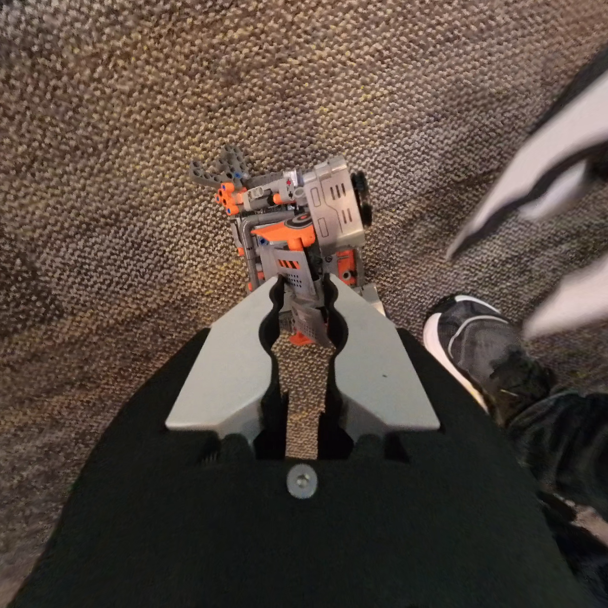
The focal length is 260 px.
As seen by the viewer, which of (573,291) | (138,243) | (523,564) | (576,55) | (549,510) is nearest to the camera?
(523,564)

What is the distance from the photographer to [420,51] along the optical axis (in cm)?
27.6

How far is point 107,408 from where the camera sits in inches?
13.29

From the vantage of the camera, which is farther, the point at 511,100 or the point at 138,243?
the point at 511,100

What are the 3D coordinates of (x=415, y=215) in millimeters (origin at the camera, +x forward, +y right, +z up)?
(335, 147, 116)

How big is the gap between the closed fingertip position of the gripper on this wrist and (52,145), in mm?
291

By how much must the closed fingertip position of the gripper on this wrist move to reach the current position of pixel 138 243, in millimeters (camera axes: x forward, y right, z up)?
(132, -184, 52)

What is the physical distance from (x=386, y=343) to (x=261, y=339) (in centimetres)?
4.3

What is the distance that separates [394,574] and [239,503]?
2.7cm

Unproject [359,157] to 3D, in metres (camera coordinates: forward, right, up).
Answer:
(0.299, 0.065, 0.172)

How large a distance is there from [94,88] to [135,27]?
0.215 feet

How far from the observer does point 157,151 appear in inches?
10.26

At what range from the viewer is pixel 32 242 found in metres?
0.26

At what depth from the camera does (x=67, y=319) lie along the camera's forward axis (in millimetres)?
294

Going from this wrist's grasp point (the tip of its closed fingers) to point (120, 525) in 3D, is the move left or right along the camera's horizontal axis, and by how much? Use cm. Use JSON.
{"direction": "left", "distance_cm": 3.2}

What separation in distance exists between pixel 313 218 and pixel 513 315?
451 mm

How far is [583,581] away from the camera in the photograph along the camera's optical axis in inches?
12.46

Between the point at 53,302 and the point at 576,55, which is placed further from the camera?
the point at 576,55

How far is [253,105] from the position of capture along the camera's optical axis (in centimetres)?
26.4

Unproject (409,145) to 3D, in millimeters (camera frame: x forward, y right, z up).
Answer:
(306, 127, 190)

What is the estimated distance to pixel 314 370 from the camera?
38.1 cm

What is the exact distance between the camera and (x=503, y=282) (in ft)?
1.30

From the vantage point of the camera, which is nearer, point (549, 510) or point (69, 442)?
point (69, 442)

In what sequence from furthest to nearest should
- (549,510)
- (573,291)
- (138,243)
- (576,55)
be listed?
(549,510), (576,55), (138,243), (573,291)

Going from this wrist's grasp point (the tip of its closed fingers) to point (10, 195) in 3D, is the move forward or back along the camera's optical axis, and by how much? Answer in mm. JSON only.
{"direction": "forward", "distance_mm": 97}

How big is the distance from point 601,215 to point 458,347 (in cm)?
31.3

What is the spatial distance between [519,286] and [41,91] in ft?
2.06
